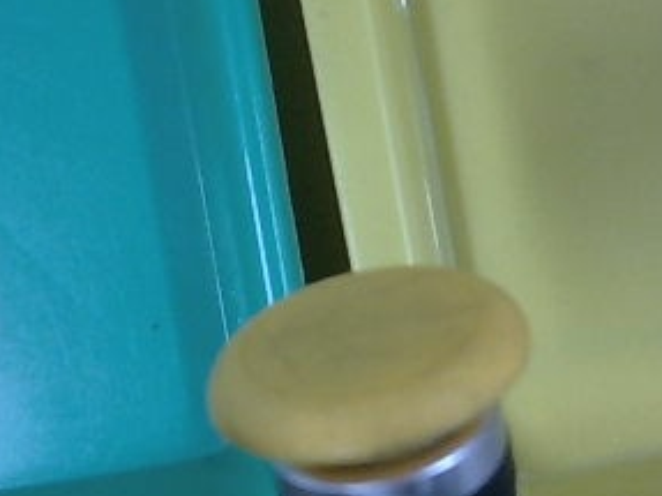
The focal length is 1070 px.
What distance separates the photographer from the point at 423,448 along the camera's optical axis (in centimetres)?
13.3

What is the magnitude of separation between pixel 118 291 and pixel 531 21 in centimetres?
12.0

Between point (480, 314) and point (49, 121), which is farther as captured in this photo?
point (49, 121)

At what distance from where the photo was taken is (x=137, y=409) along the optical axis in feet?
0.879

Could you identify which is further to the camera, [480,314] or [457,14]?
[457,14]

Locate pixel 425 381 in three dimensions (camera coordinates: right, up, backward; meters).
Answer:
(0.012, -0.016, -0.133)

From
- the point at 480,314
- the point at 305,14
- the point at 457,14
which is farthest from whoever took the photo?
the point at 457,14

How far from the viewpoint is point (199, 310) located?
263 millimetres

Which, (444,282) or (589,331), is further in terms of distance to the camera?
(589,331)

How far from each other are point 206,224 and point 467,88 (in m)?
0.071

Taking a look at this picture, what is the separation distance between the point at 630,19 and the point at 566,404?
3.82 inches

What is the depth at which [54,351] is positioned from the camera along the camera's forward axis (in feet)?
0.869

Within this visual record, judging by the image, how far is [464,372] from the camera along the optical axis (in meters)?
0.134

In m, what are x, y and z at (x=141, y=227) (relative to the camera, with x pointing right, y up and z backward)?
(-0.046, 0.005, -0.261)

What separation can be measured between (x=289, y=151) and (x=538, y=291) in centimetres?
7.1

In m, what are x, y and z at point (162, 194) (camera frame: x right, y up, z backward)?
(-0.041, 0.013, -0.260)

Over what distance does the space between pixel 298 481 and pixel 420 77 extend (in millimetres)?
143

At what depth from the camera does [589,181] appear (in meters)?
0.263

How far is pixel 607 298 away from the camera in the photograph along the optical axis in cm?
26.8

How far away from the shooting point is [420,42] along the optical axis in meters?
0.256

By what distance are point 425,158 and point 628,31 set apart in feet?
0.191

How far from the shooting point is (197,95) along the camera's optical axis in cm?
25.2

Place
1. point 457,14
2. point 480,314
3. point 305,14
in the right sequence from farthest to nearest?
point 457,14, point 305,14, point 480,314
